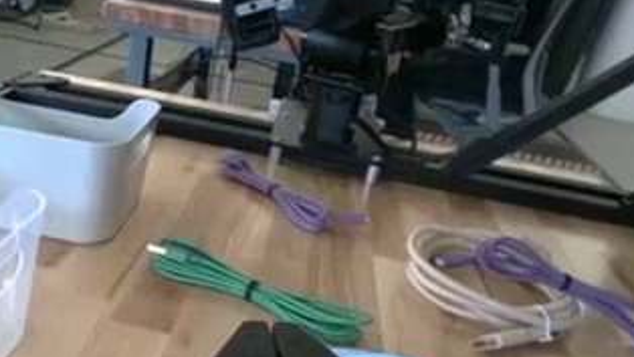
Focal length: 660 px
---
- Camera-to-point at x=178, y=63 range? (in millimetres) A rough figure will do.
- 2316mm
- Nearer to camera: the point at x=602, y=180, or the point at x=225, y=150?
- The point at x=225, y=150
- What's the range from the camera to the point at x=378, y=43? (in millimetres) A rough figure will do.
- 686mm
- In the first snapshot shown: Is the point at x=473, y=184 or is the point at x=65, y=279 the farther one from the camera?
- The point at x=473, y=184
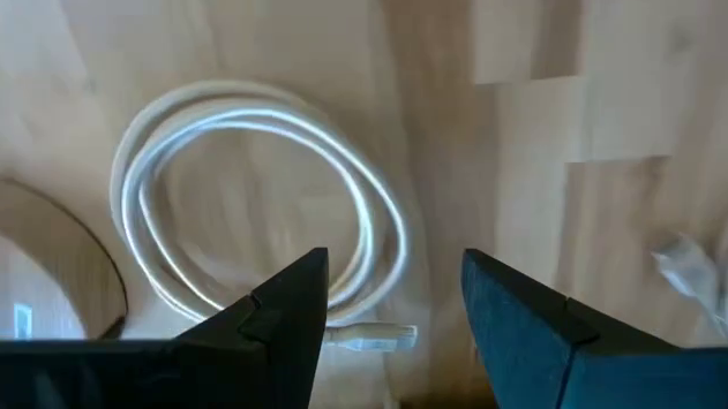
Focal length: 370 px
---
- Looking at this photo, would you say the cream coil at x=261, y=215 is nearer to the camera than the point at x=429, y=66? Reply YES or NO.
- NO
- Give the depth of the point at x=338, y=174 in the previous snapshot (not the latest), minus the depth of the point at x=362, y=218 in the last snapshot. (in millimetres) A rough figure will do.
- 536mm
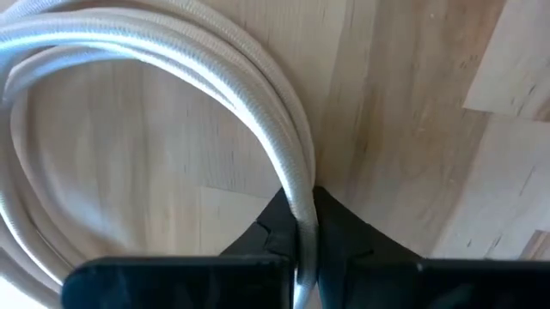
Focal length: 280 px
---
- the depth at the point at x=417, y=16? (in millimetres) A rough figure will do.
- 76mm
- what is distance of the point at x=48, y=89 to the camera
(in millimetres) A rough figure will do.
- 101mm
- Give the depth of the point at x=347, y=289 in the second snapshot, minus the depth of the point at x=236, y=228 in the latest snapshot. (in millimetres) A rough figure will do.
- 91mm
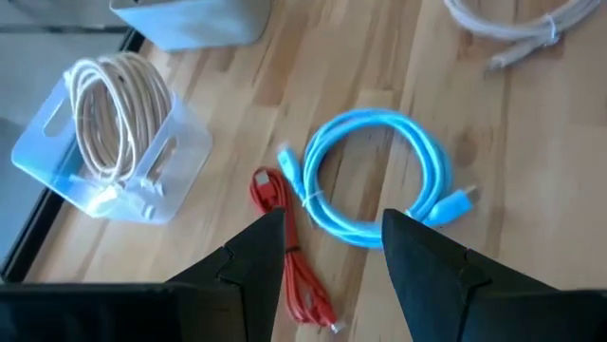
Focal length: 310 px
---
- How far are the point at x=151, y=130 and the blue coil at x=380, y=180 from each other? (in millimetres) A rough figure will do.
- 229mm
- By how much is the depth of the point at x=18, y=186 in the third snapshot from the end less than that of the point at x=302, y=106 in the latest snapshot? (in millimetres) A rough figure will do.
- 145mm
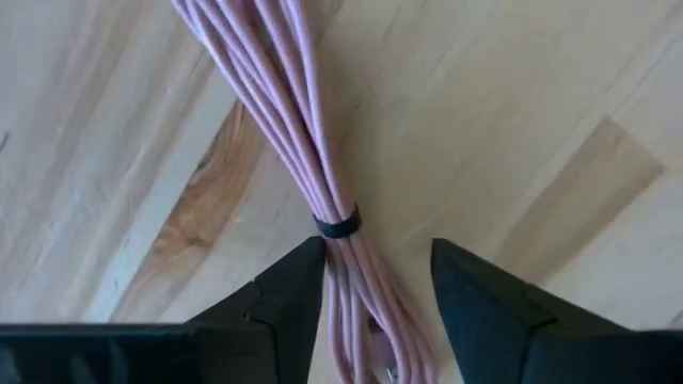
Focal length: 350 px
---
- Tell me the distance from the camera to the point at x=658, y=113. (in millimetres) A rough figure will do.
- 104mm
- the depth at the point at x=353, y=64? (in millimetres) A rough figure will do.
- 92mm
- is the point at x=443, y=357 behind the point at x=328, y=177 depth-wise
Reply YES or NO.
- YES
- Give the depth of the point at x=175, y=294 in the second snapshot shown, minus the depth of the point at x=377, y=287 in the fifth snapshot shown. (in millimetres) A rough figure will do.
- 114mm
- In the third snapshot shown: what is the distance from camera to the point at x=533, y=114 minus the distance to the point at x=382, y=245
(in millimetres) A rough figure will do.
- 20mm
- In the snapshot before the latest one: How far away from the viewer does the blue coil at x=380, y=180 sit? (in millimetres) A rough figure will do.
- 288mm
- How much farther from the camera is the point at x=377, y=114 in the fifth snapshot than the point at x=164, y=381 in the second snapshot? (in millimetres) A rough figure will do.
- 61mm
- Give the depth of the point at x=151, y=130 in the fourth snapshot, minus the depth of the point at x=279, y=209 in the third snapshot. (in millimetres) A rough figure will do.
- 218mm
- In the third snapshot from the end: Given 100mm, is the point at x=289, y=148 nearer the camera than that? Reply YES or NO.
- YES
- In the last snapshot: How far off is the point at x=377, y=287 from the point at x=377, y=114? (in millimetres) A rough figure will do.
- 52mm
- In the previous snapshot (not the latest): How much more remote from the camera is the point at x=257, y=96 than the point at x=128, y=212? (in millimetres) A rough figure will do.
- 66mm
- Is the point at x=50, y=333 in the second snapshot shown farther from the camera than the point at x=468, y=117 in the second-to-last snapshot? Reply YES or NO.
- NO
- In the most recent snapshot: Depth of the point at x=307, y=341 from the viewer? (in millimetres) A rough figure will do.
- 83mm
